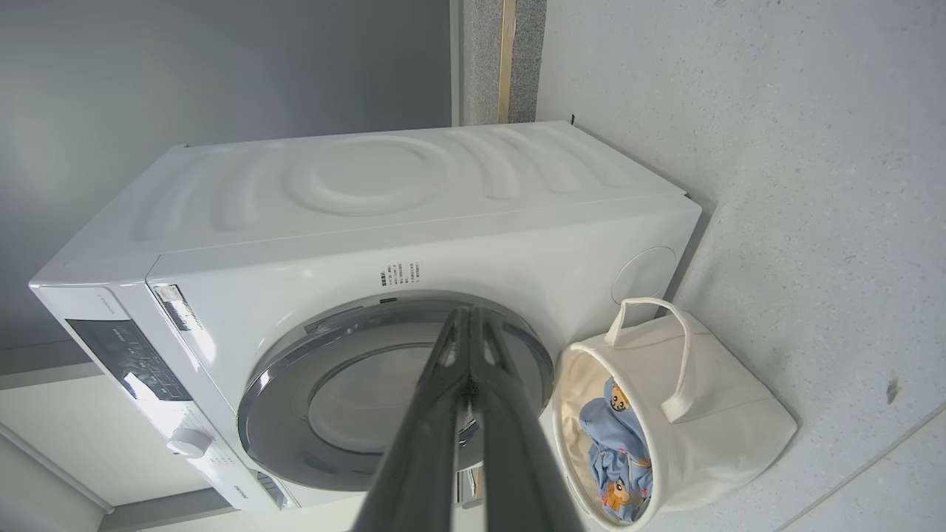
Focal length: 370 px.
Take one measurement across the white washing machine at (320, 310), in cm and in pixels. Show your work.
Physical span ≈ 89.0 cm
Endpoints: (168, 444), (533, 124)
Span in pixels = √((533 - 168)² + (444 - 124)²) = 485 px
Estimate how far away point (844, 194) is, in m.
0.383
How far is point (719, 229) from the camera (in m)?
0.546
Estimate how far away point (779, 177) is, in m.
0.452
